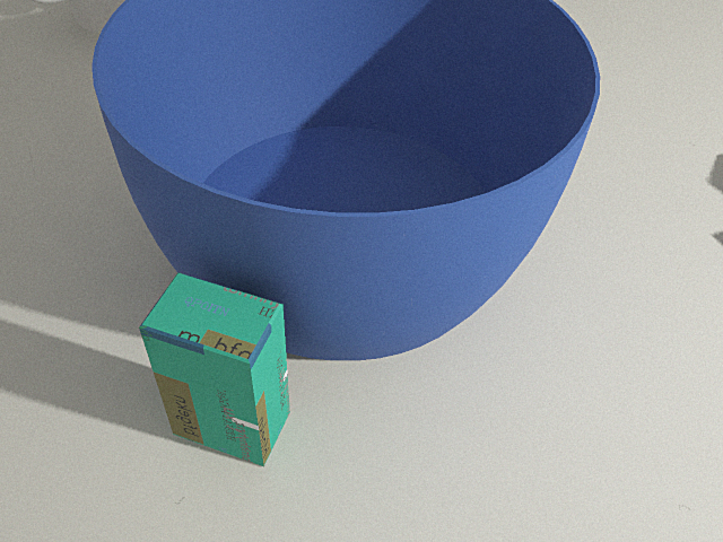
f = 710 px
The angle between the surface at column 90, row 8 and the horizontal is 90 degrees.
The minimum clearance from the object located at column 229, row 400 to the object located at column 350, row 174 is 0.7 centimeters.
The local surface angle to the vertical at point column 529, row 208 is 2 degrees.
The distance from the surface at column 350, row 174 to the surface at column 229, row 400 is 15.4 centimeters.
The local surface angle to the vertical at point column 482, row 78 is 8 degrees.
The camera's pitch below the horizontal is 48 degrees.
